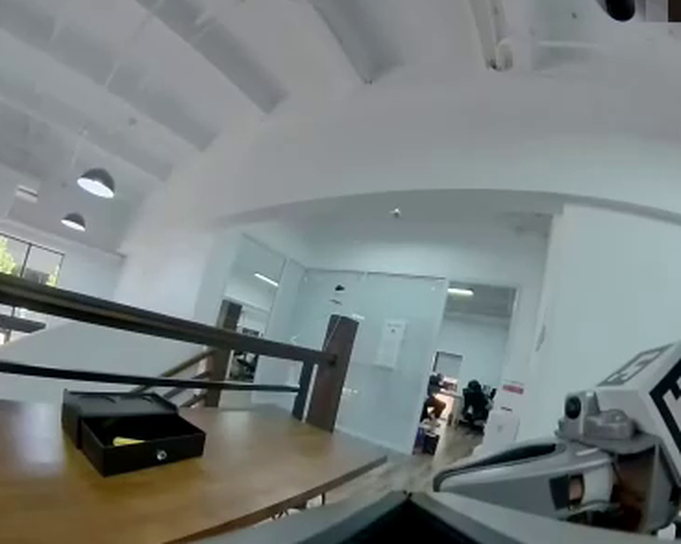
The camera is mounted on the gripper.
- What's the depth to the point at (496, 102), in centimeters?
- 177.1 cm.
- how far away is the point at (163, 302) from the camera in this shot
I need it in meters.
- 3.748 m.
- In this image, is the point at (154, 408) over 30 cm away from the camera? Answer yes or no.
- Yes.
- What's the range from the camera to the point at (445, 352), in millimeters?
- 4840 mm.
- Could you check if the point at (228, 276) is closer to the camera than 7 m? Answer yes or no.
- Yes.
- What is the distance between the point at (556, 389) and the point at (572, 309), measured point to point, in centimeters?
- 41.2 cm.
